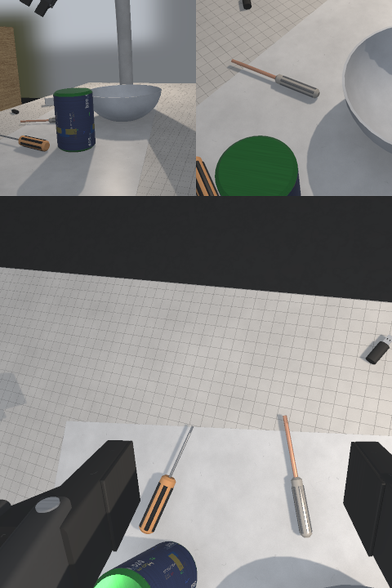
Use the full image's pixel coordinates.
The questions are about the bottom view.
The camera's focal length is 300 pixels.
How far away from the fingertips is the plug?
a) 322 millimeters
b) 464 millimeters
a)
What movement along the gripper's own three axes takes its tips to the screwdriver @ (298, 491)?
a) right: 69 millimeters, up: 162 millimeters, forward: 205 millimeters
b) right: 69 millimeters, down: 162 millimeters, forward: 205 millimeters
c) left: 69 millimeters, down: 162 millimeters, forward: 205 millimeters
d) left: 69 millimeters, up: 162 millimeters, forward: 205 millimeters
b)
